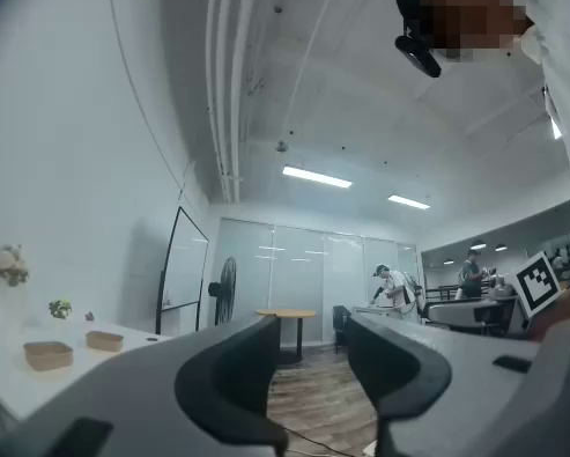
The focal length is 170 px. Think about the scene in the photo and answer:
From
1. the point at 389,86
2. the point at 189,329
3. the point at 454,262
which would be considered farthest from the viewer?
the point at 454,262

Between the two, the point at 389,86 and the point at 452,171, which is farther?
the point at 452,171

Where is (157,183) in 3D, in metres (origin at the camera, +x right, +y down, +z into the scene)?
(-1.257, -0.438, 1.542)

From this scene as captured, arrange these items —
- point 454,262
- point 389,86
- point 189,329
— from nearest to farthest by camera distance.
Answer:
point 389,86, point 189,329, point 454,262

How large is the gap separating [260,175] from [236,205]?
36.69 inches

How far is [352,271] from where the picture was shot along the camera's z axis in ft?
12.369

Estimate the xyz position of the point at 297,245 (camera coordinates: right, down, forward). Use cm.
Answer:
(26.9, 37.5, 373.8)

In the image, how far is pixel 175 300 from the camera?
4.962 feet

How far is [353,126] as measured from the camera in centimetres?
279.7

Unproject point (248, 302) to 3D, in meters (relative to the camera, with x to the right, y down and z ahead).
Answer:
(-0.725, 1.393, 3.168)

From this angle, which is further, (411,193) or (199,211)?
(411,193)

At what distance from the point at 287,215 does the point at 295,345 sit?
8.932ft

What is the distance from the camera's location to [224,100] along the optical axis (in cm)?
156.3

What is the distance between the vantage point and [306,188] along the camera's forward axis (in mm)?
4249

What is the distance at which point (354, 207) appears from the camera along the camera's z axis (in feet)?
14.409

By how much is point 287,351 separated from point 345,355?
1.021m

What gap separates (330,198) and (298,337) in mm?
3251

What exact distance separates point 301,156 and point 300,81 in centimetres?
160.4

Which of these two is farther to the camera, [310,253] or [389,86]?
[310,253]

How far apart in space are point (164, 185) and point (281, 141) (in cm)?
154.4

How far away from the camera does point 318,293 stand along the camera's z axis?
345.8 centimetres

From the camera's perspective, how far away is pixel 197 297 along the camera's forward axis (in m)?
2.276

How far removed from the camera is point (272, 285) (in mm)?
3356
